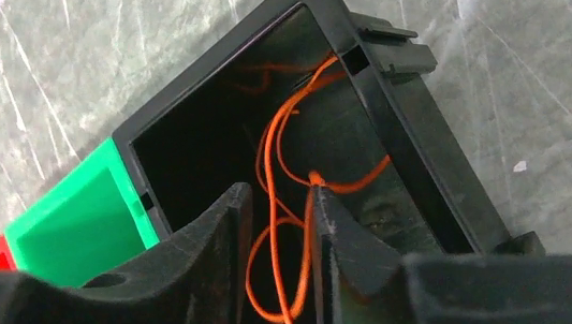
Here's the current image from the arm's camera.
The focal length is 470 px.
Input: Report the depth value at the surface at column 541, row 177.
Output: roughly 18.9 centimetres
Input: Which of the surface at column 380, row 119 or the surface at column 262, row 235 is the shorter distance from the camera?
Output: the surface at column 380, row 119
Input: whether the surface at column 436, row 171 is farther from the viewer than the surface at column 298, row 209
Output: no
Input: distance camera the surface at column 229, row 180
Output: roughly 23.5 centimetres
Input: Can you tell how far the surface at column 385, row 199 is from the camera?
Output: roughly 22.5 centimetres
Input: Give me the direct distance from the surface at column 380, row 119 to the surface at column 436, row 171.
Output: roughly 2.2 centimetres
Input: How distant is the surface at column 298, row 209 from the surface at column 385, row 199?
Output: roughly 5.0 centimetres
